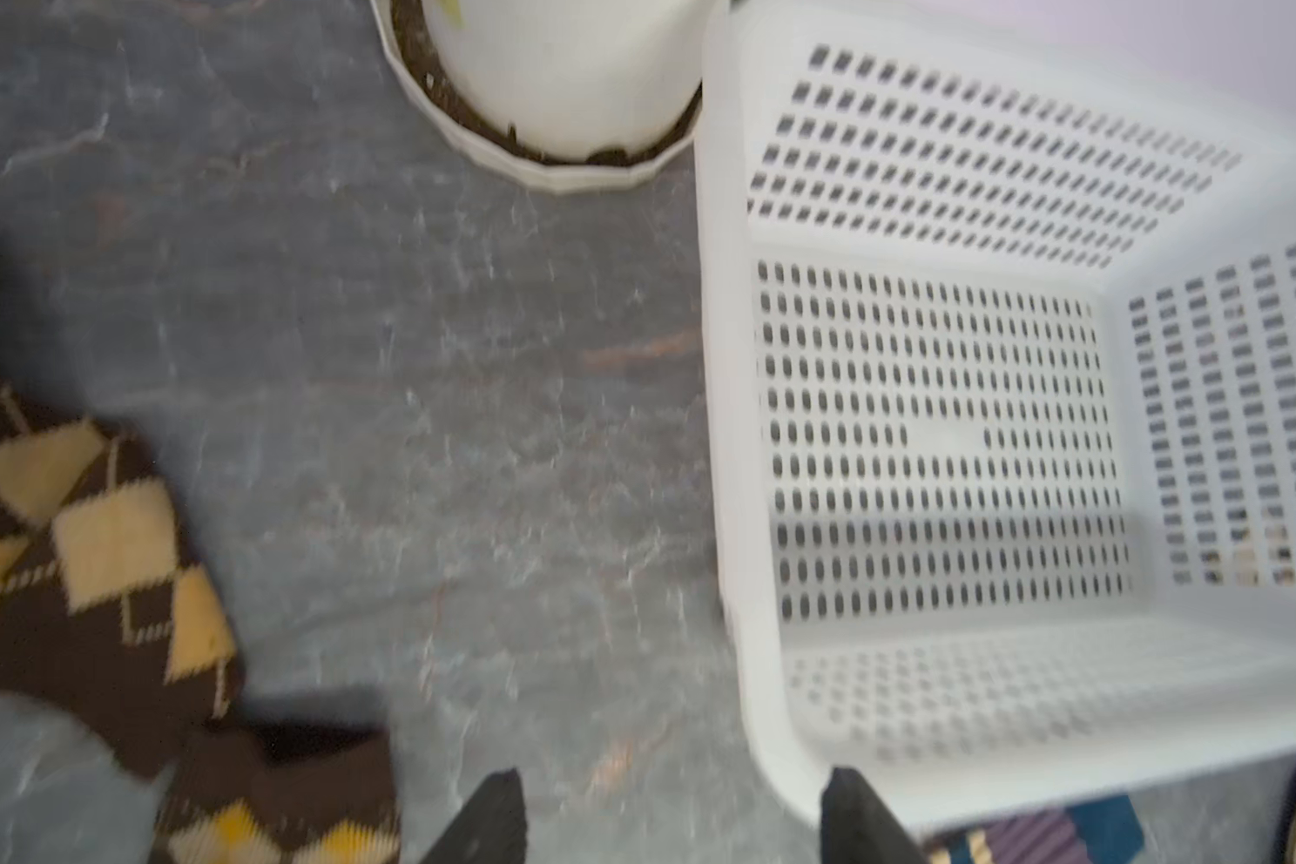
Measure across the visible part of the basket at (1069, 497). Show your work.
Physical size ≈ 26.7 cm
Edges: (980, 27), (1117, 790)
Apparent size = √((1117 − 980)² + (790 − 27)²) = 775 px
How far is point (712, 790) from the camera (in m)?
0.259
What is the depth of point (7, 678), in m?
0.186
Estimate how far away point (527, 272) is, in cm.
27.0
